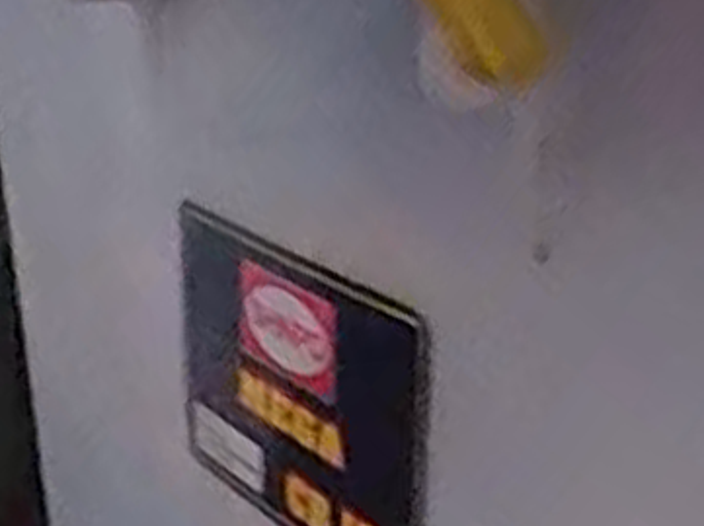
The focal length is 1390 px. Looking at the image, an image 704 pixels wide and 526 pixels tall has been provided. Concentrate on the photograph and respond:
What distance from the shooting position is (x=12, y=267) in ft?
1.563

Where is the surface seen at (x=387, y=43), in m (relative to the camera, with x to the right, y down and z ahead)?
(0.006, -0.040, 0.257)

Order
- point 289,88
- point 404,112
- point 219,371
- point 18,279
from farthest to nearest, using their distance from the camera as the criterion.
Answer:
point 18,279 > point 219,371 > point 289,88 > point 404,112

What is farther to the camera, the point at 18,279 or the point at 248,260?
the point at 18,279

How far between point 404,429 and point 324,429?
0.031 m

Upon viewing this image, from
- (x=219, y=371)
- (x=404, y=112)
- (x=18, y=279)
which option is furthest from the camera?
(x=18, y=279)

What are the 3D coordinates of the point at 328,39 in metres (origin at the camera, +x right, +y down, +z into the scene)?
(-0.005, -0.044, 0.276)

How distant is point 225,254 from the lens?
32.3 cm

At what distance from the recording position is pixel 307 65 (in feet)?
0.940

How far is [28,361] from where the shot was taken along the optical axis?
1.571 ft

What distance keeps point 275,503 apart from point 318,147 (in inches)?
3.41

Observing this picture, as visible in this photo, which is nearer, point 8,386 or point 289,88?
point 289,88

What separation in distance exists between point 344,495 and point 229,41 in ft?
0.335

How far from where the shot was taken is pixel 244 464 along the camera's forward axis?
0.334 meters

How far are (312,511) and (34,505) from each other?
0.224 m

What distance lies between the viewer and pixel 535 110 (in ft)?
0.717

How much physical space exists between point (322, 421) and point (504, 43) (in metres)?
0.123

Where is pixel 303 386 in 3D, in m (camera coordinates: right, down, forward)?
(-0.011, 0.027, 0.303)

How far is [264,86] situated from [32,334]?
0.663 feet

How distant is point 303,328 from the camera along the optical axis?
299mm

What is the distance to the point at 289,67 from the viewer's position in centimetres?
29.1

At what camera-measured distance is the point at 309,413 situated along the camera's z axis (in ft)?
0.997
